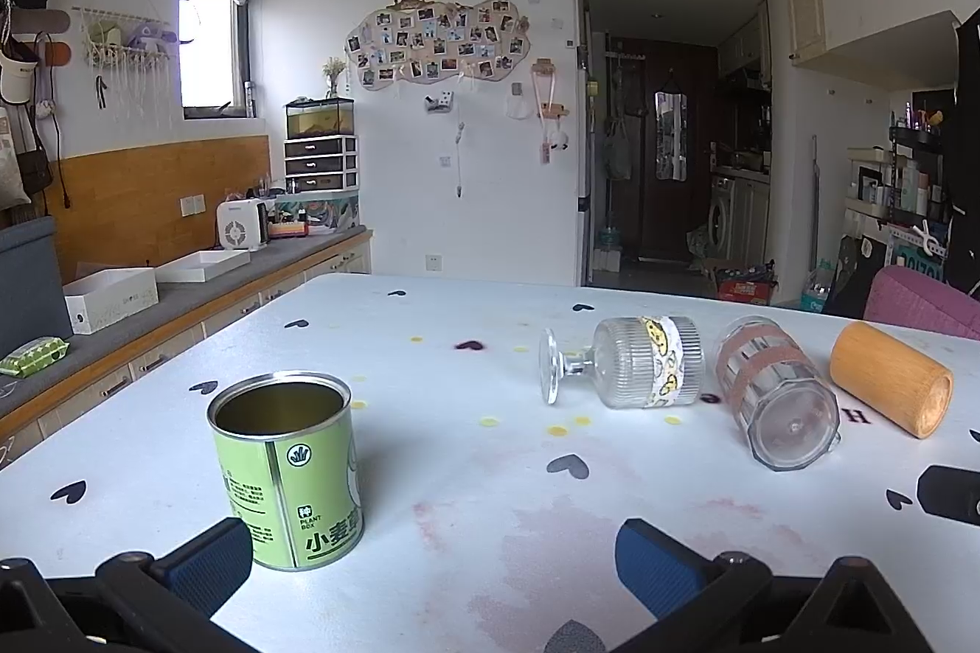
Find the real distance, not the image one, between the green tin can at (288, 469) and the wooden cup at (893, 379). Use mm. approx. 473 mm
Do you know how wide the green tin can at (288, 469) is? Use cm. approx. 6.7 cm
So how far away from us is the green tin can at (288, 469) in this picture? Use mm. approx. 241 mm
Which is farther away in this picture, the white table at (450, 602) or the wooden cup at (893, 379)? the wooden cup
